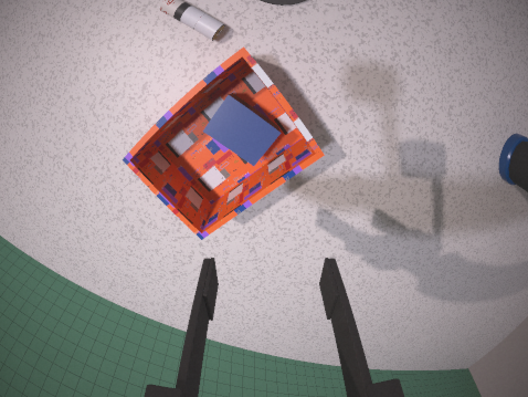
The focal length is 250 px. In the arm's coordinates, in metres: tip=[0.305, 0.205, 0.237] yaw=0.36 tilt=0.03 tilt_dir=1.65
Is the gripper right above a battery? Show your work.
Battery: pixel (191, 17)
Where the gripper would land: (264, 173)
Gap right in the picture: about -0.073 m
Gap up in the picture: about 0.179 m
Picture right, in the arm's axes = (cos(yaw), sin(yaw)) = (cos(0.36), sin(0.36)) = (0.936, 0.352)
Picture up, in the arm's axes = (-sin(yaw), cos(yaw)) = (-0.352, 0.936)
Move = gap right * picture right + gap up * picture up = -0.073 * (0.936, 0.352) + 0.179 * (-0.352, 0.936) = (-0.131, 0.142) m
Target = tip + move = (0.305, 0.205) + (-0.131, 0.142) = (0.174, 0.347) m
Length of the move = sqrt((-0.131)^2 + 0.142^2) = 0.193 m
Lined up (within 0.02 m)? 0.193 >= 0.02, so no
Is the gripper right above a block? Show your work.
Block: pixel (242, 129)
Where the gripper would land: (264, 173)
Gap right in the picture: about -0.022 m
Gap up in the picture: about 0.061 m
Picture right, in the arm's axes = (cos(yaw), sin(yaw)) = (cos(0.36), sin(0.36)) = (0.936, 0.352)
Picture up, in the arm's axes = (-sin(yaw), cos(yaw)) = (-0.352, 0.936)
Move = gap right * picture right + gap up * picture up = -0.022 * (0.936, 0.352) + 0.061 * (-0.352, 0.936) = (-0.042, 0.049) m
Target = tip + move = (0.305, 0.205) + (-0.042, 0.049) = (0.263, 0.254) m
Length of the move = sqrt((-0.042)^2 + 0.049^2) = 0.065 m
Lined up (within 0.02 m)? 0.065 >= 0.02, so no
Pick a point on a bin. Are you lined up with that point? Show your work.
Bin: pixel (209, 167)
Where the gripper would land: (264, 173)
Gap right in the picture: about -0.064 m
Gap up in the picture: about 0.010 m
Picture right, in the arm's axes = (cos(yaw), sin(yaw)) = (cos(0.36), sin(0.36)) = (0.936, 0.352)
Picture up, in the arm's axes = (-sin(yaw), cos(yaw)) = (-0.352, 0.936)
Move = gap right * picture right + gap up * picture up = -0.064 * (0.936, 0.352) + 0.010 * (-0.352, 0.936) = (-0.063, -0.013) m
Target = tip + move = (0.305, 0.205) + (-0.063, -0.013) = (0.242, 0.192) m
Length of the move = sqrt((-0.063)^2 + (-0.013)^2) = 0.064 m
Lined up (within 0.02 m)? 0.064 >= 0.02, so no
